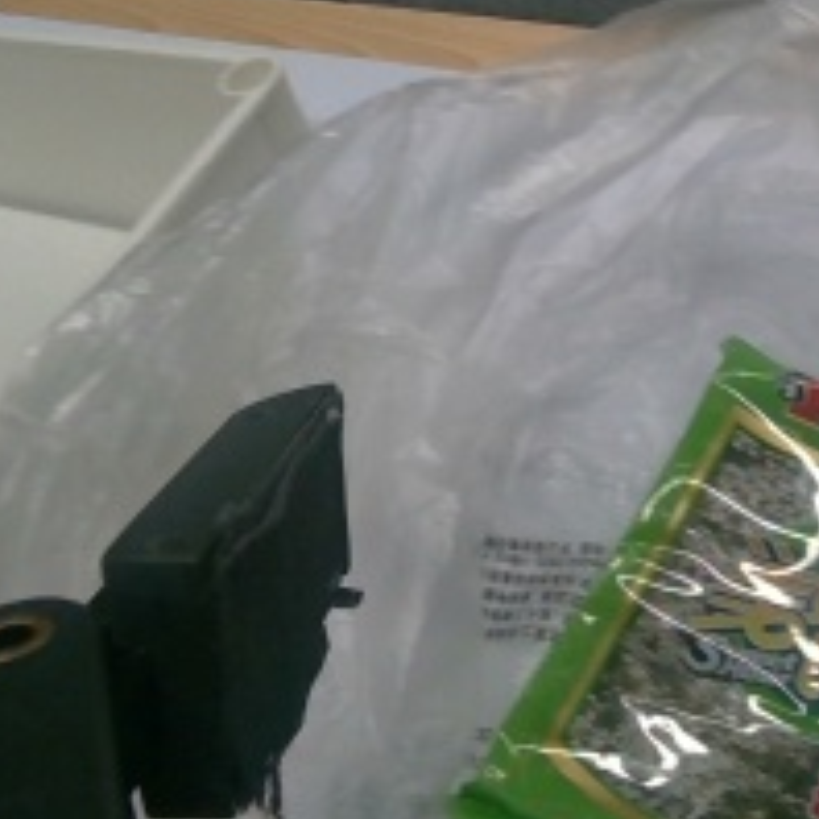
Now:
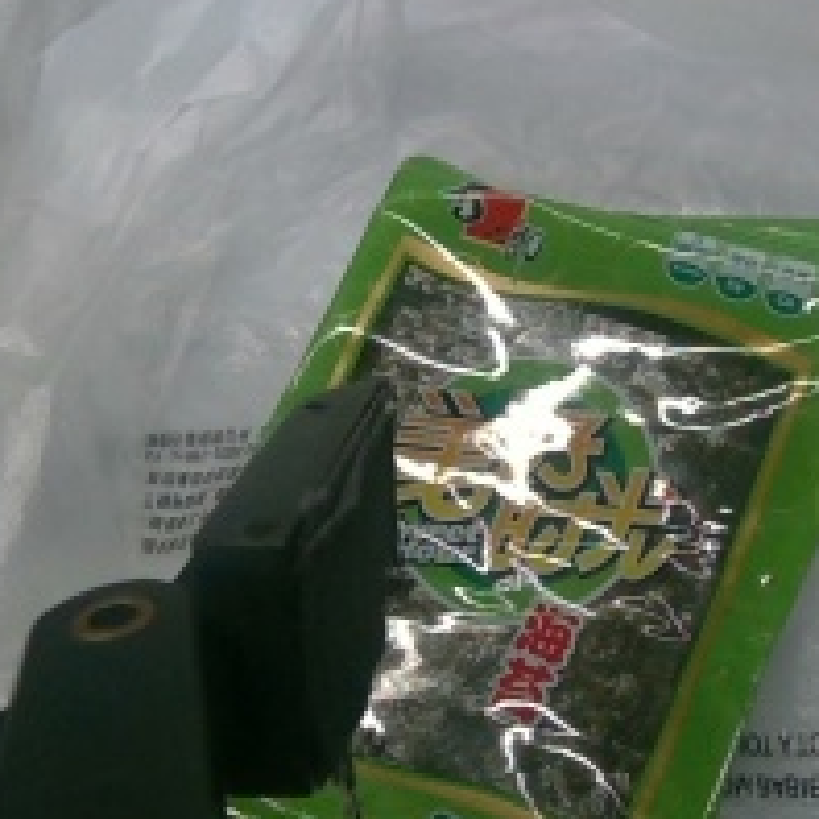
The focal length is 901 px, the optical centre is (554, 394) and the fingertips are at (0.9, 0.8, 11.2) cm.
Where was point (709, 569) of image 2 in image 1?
out of view
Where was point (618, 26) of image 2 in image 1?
out of view
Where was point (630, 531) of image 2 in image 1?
out of view
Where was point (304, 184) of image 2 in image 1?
[619, 341]
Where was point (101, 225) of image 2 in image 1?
[472, 360]
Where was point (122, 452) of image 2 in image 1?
[472, 550]
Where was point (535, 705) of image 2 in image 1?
out of view
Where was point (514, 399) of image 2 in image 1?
out of view
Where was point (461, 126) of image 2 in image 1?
[753, 310]
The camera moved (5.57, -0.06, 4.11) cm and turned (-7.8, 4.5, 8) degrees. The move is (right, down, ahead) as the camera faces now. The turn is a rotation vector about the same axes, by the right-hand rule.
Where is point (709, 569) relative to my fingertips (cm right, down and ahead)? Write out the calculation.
Match in image 1: out of view, so can't triangulate
Estimated depth ≈ 15.2 cm
Right of the camera = (x − centre x) × depth ÷ focal length = (709 − 554) × 15.2 ÷ 901 = 2.6 cm
Down from the camera = (y − centre y) × depth ÷ focal length = (569 − 394) × 15.2 ÷ 901 = 3.0 cm
Offset = (right, down, depth) − fingertips = (2.6, 3.0, 15.2) − (0.9, 0.8, 11.2) = (1.7, 2.2, 4.0) cm
Between the fingers? no
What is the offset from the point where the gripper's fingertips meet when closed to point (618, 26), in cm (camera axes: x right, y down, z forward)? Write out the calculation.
Match in image 1: out of view, so can't triangulate
Estimated depth ≈ 22.3 cm
Right of the camera = (x − centre x) × depth ÷ focal length = (618 − 554) × 22.3 ÷ 901 = 1.6 cm
Down from the camera = (y − centre y) × depth ÷ focal length = (26 − 394) × 22.3 ÷ 901 = -9.1 cm
Offset = (right, down, depth) − fingertips = (1.6, -9.1, 22.3) − (0.9, 0.8, 11.2) = (0.7, -9.9, 11.1) cm
Between the fingers? no
